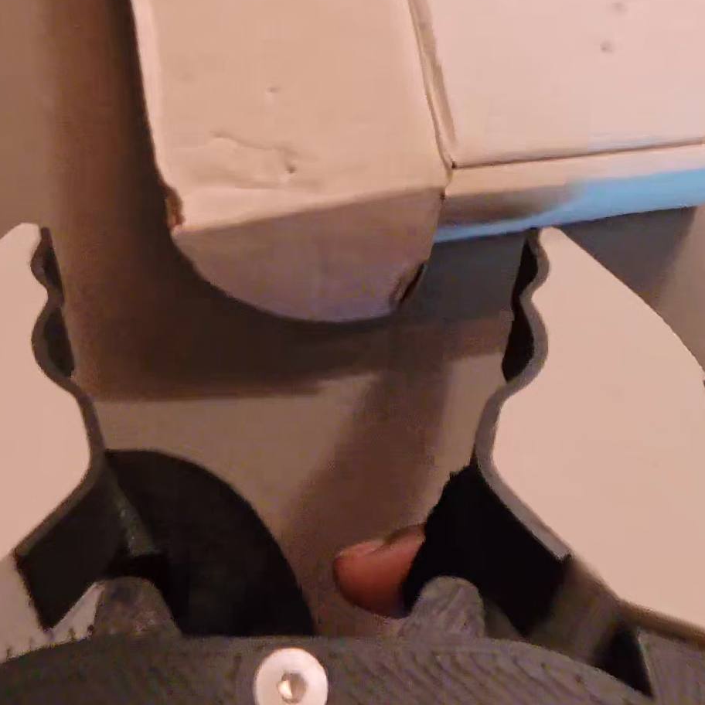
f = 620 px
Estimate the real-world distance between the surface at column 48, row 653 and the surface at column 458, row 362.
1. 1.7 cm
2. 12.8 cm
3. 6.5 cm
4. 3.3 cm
2
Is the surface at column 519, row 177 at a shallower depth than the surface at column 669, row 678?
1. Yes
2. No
2
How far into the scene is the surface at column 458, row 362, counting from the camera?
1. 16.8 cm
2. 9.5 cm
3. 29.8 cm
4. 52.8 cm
1
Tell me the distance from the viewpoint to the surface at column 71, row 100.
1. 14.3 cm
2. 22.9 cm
1
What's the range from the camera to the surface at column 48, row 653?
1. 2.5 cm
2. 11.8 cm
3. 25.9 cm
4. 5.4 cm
4
